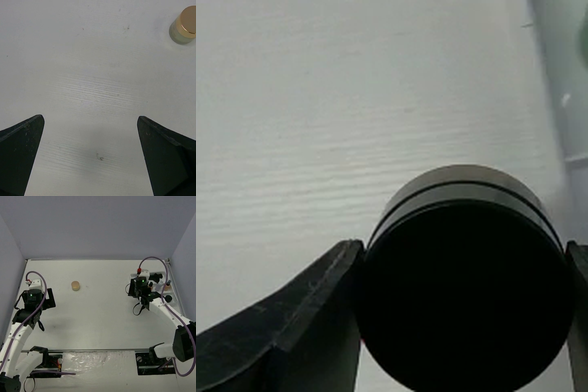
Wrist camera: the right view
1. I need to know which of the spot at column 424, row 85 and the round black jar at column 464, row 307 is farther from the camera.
the spot at column 424, row 85
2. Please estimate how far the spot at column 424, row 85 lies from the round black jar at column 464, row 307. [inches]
6.3 inches
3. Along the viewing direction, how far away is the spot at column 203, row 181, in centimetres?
29.2 centimetres
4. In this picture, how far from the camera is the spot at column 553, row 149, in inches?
9.4 inches
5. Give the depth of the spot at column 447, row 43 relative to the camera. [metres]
0.273 metres
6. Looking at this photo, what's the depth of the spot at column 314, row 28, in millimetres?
284 millimetres
